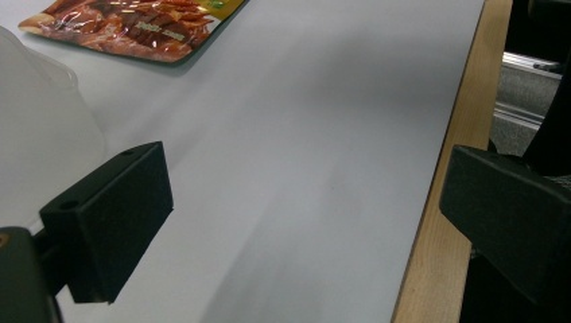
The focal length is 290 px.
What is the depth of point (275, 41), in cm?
25.9
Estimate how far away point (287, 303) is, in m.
0.13
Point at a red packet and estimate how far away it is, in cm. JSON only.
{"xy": [136, 27], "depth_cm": 24.7}
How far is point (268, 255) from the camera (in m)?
0.14
